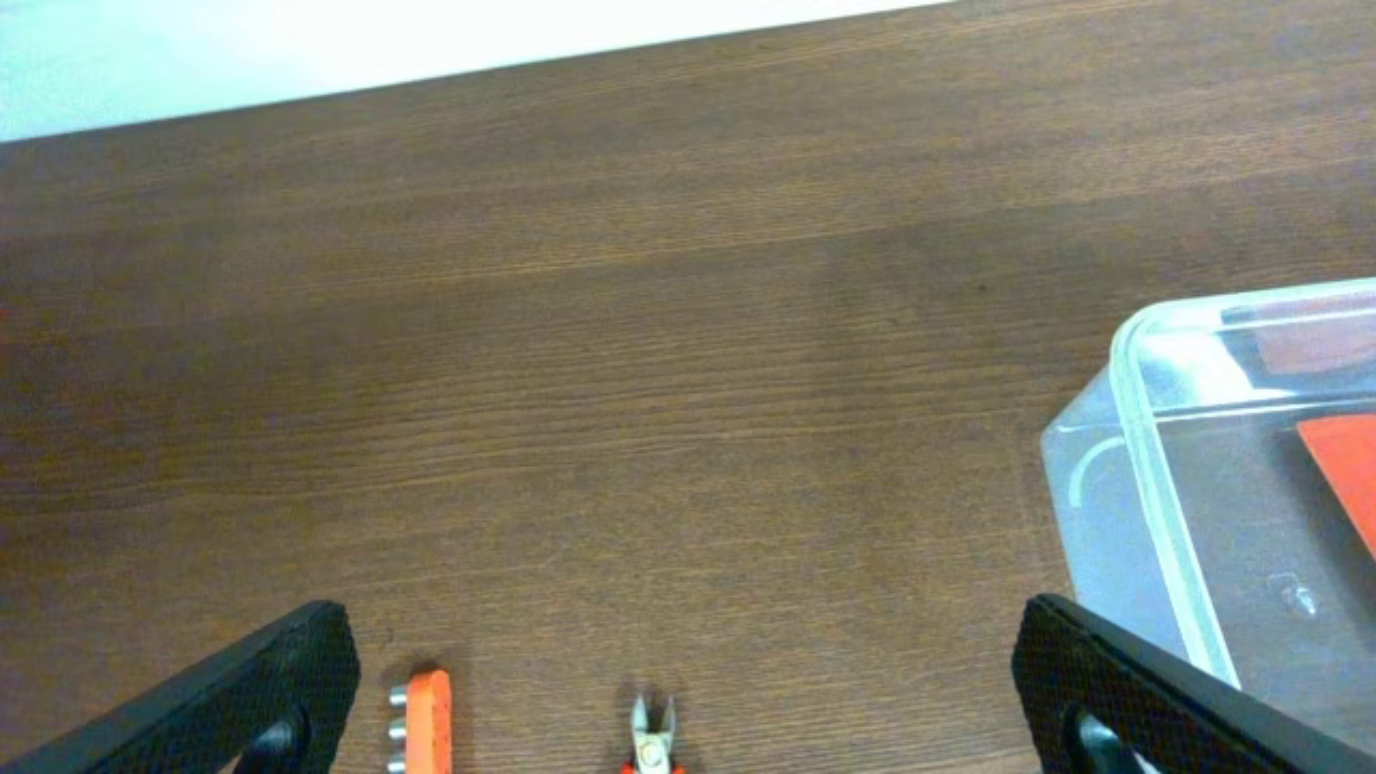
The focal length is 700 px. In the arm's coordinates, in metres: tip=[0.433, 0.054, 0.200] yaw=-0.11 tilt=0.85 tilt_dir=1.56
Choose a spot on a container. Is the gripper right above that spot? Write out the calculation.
Container: pixel (1220, 560)
Spot straight below the gripper: (741, 663)
Offset right in the picture: about 0.195 m
Offset up in the picture: about 0.040 m
Picture right, in the arm's axes = (cos(yaw), sin(yaw)) = (cos(-0.11), sin(-0.11)) = (0.994, -0.110)
Picture up, in the arm's axes = (-sin(yaw), cos(yaw)) = (0.110, 0.994)
Move = offset right * picture right + offset up * picture up = 0.195 * (0.994, -0.110) + 0.040 * (0.110, 0.994) = (0.198, 0.018) m
New position = tip + move = (0.433, 0.054) + (0.198, 0.018) = (0.631, 0.072) m
Length of the move = sqrt(0.198^2 + 0.018^2) = 0.199 m
Lined up (within 0.02 m)? 0.199 >= 0.02, so no
